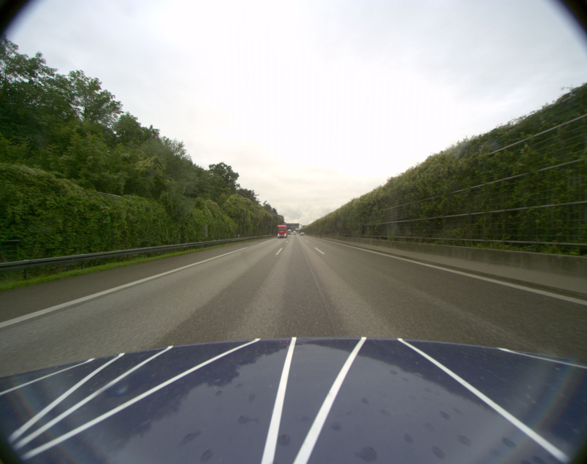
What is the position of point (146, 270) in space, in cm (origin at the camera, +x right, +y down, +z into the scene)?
(-707, 174, 985)

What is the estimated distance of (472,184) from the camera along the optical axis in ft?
26.2

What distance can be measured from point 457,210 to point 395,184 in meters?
5.22

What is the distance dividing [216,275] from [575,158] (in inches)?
441

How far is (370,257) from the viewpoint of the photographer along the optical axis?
41.2ft

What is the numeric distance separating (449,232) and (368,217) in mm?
9960

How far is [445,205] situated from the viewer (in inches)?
368

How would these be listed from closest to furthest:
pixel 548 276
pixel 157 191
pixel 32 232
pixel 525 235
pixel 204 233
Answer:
pixel 548 276
pixel 525 235
pixel 32 232
pixel 157 191
pixel 204 233

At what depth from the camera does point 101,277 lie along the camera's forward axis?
8.67 meters

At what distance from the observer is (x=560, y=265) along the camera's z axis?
4.81 metres

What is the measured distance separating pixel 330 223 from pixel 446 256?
27725 mm

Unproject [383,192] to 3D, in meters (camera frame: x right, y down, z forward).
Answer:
(7.05, -3.29, 16.29)

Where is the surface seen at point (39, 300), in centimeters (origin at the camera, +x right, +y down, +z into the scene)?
(-712, 183, 574)

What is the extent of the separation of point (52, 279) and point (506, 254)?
53.8 feet

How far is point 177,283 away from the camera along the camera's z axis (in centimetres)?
705

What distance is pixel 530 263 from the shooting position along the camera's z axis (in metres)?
5.38

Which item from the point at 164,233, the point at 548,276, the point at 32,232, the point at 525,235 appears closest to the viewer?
the point at 548,276

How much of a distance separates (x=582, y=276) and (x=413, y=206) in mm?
6988

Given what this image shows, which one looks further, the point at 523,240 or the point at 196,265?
the point at 196,265

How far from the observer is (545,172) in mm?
5675

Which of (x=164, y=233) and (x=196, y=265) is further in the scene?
(x=164, y=233)

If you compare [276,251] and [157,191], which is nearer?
[276,251]

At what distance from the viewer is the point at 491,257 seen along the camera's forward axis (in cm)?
651
